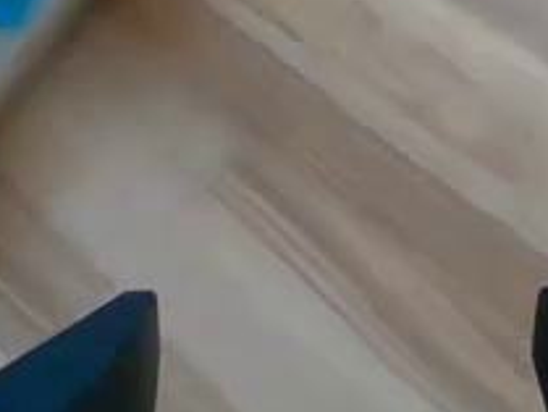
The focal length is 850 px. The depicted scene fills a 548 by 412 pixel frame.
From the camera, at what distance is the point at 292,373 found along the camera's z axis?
316 mm

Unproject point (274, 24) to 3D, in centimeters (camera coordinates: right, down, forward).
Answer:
(0.0, -7.6, 35.5)

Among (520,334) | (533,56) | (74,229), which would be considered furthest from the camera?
(74,229)

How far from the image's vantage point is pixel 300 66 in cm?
34.6

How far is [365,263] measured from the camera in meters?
0.318

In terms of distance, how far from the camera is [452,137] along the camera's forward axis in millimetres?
320

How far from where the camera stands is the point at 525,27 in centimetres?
32.2

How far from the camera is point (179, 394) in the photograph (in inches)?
12.84

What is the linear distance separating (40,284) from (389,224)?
0.148 m

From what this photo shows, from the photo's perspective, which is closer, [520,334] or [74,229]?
[520,334]

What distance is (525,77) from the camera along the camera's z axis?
317mm

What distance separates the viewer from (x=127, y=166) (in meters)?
0.358

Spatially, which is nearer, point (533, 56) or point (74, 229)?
point (533, 56)

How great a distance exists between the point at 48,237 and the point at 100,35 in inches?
3.68

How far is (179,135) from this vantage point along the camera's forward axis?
354mm

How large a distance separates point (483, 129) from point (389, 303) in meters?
0.074

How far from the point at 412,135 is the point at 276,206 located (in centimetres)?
6.0

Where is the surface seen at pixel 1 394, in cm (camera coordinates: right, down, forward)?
(-2.4, 1.6, 7.5)

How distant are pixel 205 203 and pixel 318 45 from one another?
0.259 ft

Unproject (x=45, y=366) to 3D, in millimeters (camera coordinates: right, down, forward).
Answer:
(-22, 15, 81)

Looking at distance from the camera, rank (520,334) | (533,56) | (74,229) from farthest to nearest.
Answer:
(74,229) > (533,56) > (520,334)

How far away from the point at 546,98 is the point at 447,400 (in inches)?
4.57
